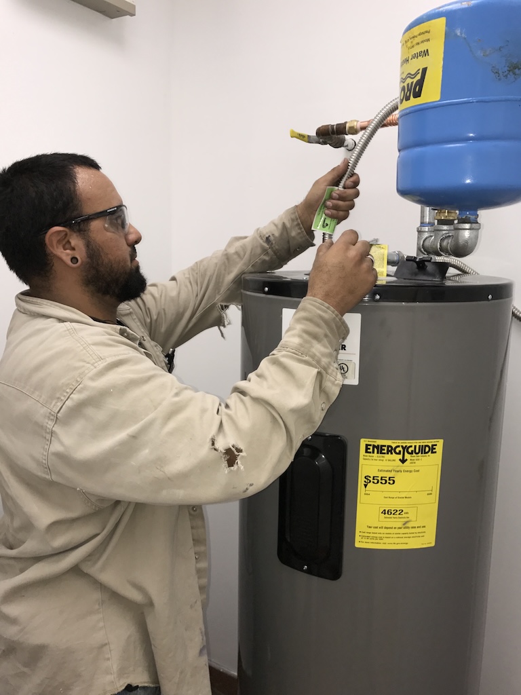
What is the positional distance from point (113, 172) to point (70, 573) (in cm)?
95

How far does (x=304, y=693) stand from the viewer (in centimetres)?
88

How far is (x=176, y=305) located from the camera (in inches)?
47.2

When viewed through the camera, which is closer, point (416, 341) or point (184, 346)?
point (416, 341)

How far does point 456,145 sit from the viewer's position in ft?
2.22

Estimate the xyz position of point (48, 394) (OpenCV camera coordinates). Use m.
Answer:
(-0.29, 0.06, 0.75)

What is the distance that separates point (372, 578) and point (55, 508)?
1.58ft

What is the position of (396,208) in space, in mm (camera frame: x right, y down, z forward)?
(298, -304, 1217)

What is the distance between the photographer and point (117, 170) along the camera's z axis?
141 cm

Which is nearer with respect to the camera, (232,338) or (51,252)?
(51,252)

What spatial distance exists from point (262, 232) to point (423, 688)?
83 centimetres

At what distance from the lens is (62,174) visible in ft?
2.85

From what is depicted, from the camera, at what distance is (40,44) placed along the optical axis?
1.19 meters

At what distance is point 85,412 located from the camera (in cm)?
73

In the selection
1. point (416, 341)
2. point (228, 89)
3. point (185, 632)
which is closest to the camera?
point (416, 341)

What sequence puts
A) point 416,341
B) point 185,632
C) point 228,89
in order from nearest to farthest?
point 416,341 < point 185,632 < point 228,89

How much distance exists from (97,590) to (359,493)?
448 millimetres

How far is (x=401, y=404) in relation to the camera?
761 millimetres

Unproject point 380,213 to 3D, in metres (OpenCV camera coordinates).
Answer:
(0.27, -0.30, 1.24)

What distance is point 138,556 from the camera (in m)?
0.88

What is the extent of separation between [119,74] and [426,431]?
1156 millimetres

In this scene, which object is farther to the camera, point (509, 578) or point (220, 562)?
point (220, 562)

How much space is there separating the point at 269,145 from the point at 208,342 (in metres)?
0.56
